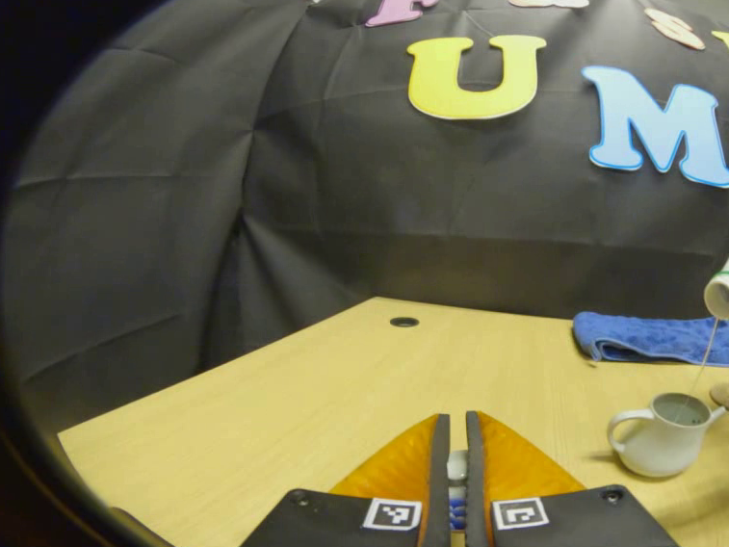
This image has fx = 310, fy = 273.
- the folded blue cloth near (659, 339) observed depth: 34.4 cm
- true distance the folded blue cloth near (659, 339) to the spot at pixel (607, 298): 21.8 cm
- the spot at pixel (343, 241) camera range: 83.0 cm
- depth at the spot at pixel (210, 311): 84.2 cm
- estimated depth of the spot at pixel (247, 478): 19.4 cm
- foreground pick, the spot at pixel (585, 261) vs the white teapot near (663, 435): the white teapot near (663, 435)
